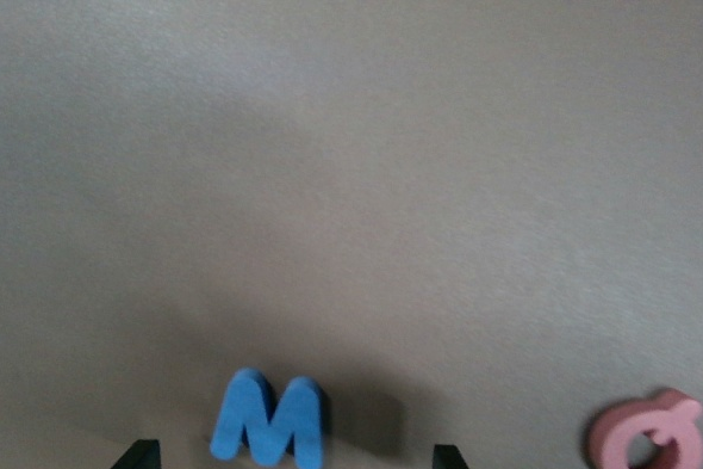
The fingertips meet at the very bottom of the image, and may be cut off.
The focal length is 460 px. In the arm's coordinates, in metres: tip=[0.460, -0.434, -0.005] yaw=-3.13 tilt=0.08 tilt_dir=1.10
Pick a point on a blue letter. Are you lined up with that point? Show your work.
Blue letter: pixel (247, 405)
Spot straight below the gripper: (297, 465)
Gap right in the picture ~ -0.016 m
Gap up in the picture ~ 0.026 m
Picture right, in the arm's axes = (cos(yaw), sin(yaw)) = (cos(-3.13), sin(-3.13)) = (-1.000, -0.012)
Picture up, in the arm's axes = (-sin(yaw), cos(yaw)) = (0.012, -1.000)
Move = gap right * picture right + gap up * picture up = -0.016 * (-1.000, -0.012) + 0.026 * (0.012, -1.000) = (0.016, -0.026) m
Target = tip + move = (0.460, -0.434) + (0.016, -0.026) = (0.476, -0.460) m
Length of the move = sqrt(0.016**2 + (-0.026)**2) = 0.031 m
Lined up (within 0.02 m)? 0.031 >= 0.02, so no
